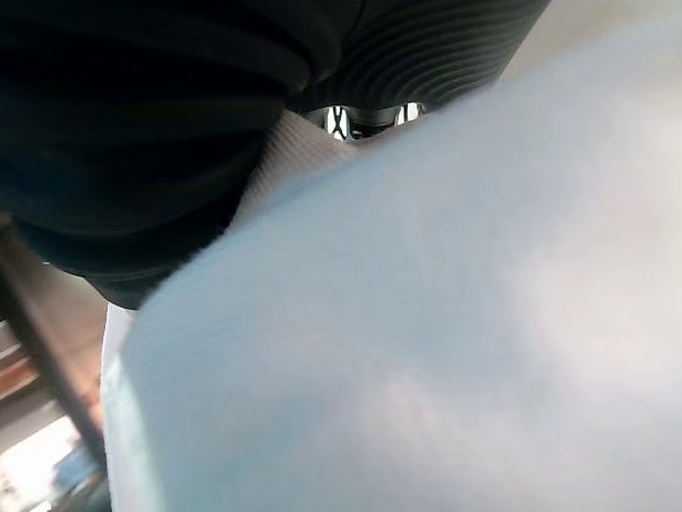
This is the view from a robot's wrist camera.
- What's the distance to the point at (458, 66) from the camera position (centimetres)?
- About 7.8 cm.
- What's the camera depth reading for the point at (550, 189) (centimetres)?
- About 7.4 cm.
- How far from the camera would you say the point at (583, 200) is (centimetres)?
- About 7.3 cm.
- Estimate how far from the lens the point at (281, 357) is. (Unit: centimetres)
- About 5.9 cm.
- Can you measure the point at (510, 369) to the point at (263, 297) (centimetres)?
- About 4.5 cm.
